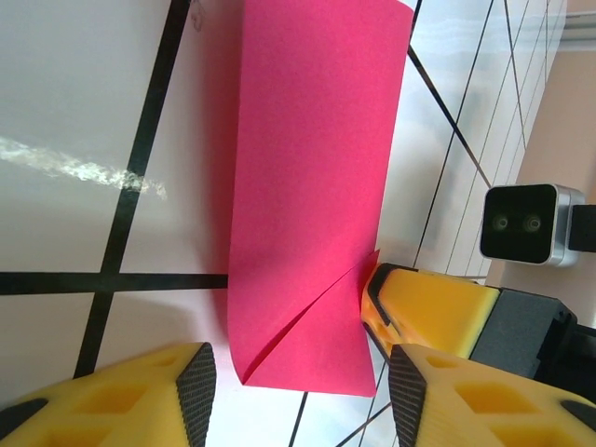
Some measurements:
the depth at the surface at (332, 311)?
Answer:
0.143 metres
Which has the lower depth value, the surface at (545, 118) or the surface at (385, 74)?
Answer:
the surface at (385, 74)
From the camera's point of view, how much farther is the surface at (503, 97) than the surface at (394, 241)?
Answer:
0.132 metres
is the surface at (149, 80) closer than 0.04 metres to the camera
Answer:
no
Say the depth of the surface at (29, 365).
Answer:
0.065 metres
